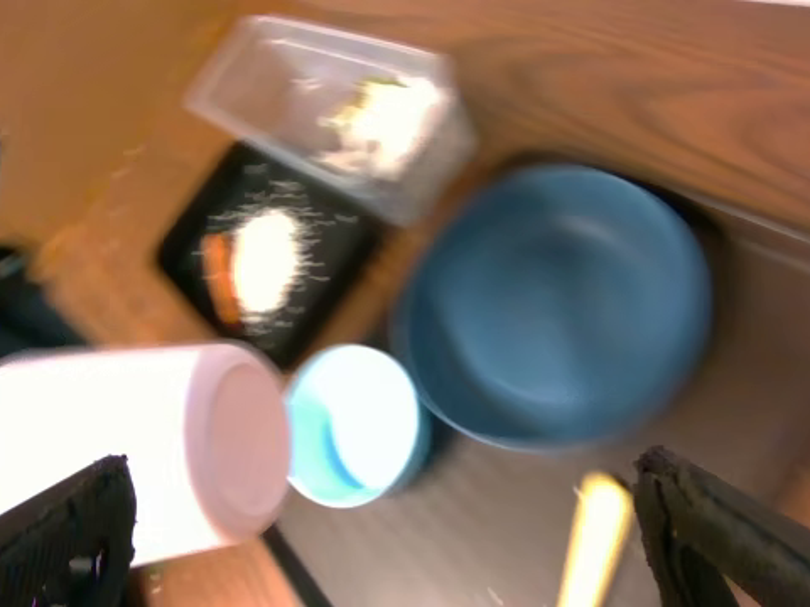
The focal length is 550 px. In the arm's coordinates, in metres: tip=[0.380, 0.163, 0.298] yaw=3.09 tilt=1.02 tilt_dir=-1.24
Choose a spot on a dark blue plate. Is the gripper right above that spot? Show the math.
Dark blue plate: at (550, 327)
Going straight down, the gripper lands at: (640, 564)
Offset right in the image ~ -0.029 m
Offset up in the image ~ 0.159 m
Image right, in the arm's axes = (cos(yaw), sin(yaw)) = (cos(3.09), sin(3.09)) = (-0.999, 0.052)
Image up, in the arm's axes = (-sin(yaw), cos(yaw)) = (-0.052, -0.999)
Move = offset right * image right + offset up * image up = -0.029 * (-0.999, 0.052) + 0.159 * (-0.052, -0.999) = (0.021, -0.160) m
New position = tip + move = (0.380, 0.163) + (0.021, -0.160) = (0.401, 0.003) m
Length of the move = sqrt(0.021**2 + (-0.160)**2) = 0.161 m
Lined up (within 0.02 m)? 0.161 >= 0.02, so no
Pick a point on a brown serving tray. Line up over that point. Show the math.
Brown serving tray: at (456, 542)
Going straight down, the gripper lands at: (640, 564)
Offset right in the image ~ -0.117 m
Offset up in the image ~ 0.016 m
Image right, in the arm's axes = (cos(yaw), sin(yaw)) = (cos(3.09), sin(3.09)) = (-0.999, 0.052)
Image up, in the arm's axes = (-sin(yaw), cos(yaw)) = (-0.052, -0.999)
Move = offset right * image right + offset up * image up = -0.117 * (-0.999, 0.052) + 0.016 * (-0.052, -0.999) = (0.116, -0.022) m
New position = tip + move = (0.380, 0.163) + (0.116, -0.022) = (0.496, 0.141) m
Length of the move = sqrt(0.116**2 + (-0.022)**2) = 0.118 m
Lined up to begin with (within 0.02 m)? 0.118 >= 0.02, so no
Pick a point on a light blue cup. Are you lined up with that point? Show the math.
Light blue cup: at (358, 418)
Going straight down, the gripper lands at: (640, 564)
Offset right in the image ~ -0.196 m
Offset up in the image ~ 0.113 m
Image right, in the arm's axes = (cos(yaw), sin(yaw)) = (cos(3.09), sin(3.09)) = (-0.999, 0.052)
Image up, in the arm's axes = (-sin(yaw), cos(yaw)) = (-0.052, -0.999)
Move = offset right * image right + offset up * image up = -0.196 * (-0.999, 0.052) + 0.113 * (-0.052, -0.999) = (0.190, -0.123) m
New position = tip + move = (0.380, 0.163) + (0.190, -0.123) = (0.570, 0.040) m
Length of the move = sqrt(0.190**2 + (-0.123)**2) = 0.226 m
Lined up (within 0.02 m)? 0.226 >= 0.02, so no
